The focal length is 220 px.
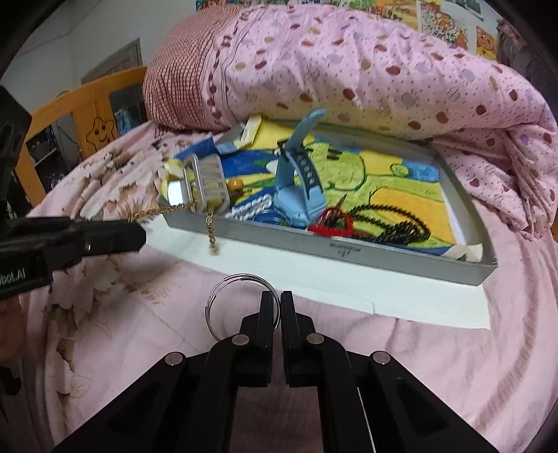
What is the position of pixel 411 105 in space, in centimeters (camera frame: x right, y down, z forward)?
(17.6, -17.7, 19.2)

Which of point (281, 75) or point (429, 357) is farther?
point (281, 75)

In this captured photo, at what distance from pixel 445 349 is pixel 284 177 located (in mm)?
213

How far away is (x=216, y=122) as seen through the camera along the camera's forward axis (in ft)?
1.114

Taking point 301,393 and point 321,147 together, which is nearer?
point 301,393

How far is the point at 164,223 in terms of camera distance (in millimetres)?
217

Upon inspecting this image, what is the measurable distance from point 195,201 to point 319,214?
11.3cm

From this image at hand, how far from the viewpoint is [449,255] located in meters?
0.124

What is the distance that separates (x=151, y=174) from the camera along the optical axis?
297 millimetres

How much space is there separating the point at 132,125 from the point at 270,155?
155.4cm

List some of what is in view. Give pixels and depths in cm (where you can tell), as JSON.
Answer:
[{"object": "blue watch", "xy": [300, 195]}, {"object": "red cord bracelet", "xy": [331, 223]}, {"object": "silver ring", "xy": [241, 307]}, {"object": "gold chain", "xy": [167, 211]}, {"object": "shallow grey tray", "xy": [349, 249], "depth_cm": 15.5}]

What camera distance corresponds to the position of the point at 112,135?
0.392 m

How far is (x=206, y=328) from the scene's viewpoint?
0.447 feet

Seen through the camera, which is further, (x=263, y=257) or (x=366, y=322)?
(x=263, y=257)

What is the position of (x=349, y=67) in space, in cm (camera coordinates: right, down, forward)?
(9.7, -22.7, 19.6)

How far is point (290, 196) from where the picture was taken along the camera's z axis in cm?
20.3

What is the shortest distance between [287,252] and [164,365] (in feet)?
0.447

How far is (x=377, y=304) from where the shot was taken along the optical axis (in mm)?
145
